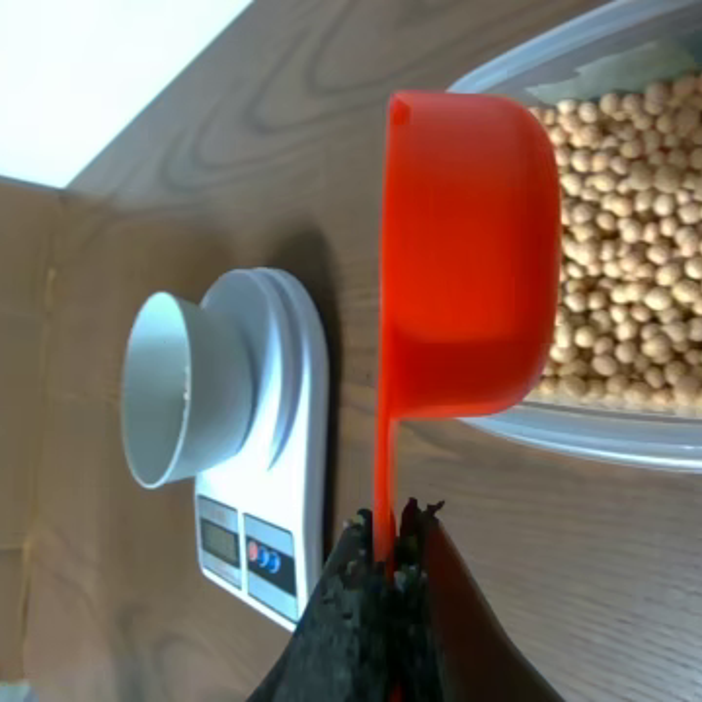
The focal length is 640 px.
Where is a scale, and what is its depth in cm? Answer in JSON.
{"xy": [258, 490], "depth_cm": 39.6}
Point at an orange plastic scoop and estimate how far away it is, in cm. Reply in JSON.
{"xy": [470, 195], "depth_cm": 9.5}
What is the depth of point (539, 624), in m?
0.26
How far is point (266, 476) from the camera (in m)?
0.39
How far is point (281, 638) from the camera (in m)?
0.41
